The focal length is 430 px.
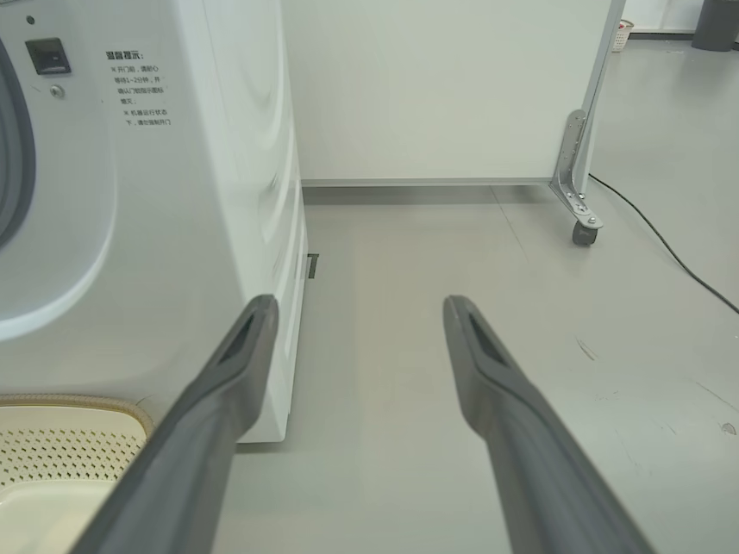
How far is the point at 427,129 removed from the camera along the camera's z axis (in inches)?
34.34

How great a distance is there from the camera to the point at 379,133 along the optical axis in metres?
0.869

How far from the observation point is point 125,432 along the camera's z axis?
0.411m

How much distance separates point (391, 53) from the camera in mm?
789

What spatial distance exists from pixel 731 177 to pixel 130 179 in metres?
1.422

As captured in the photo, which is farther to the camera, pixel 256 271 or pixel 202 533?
pixel 256 271

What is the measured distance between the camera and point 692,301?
2.457 ft

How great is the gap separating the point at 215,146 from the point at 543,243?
0.768 metres

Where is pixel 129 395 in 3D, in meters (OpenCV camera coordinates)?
(-0.251, 0.123, 0.414)

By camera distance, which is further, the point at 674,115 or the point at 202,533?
the point at 674,115

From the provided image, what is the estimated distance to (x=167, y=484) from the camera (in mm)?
59

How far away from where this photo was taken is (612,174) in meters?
1.170

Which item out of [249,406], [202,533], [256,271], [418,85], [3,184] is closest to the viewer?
[202,533]

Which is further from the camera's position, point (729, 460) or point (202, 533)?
point (729, 460)

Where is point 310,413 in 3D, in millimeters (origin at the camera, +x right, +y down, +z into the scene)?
(-82, 187, 558)

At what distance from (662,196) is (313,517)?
1.089m

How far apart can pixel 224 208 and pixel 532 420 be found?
27.6cm

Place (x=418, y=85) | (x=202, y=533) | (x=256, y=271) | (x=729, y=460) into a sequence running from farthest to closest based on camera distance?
(x=418, y=85) > (x=729, y=460) > (x=256, y=271) > (x=202, y=533)

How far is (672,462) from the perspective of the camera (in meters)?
0.508

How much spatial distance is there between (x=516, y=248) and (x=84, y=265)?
767mm

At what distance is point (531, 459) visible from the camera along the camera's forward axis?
7.0cm

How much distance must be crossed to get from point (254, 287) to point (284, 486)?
257 mm

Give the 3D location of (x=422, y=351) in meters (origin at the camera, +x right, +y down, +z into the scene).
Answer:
(0.080, 0.116, 0.654)
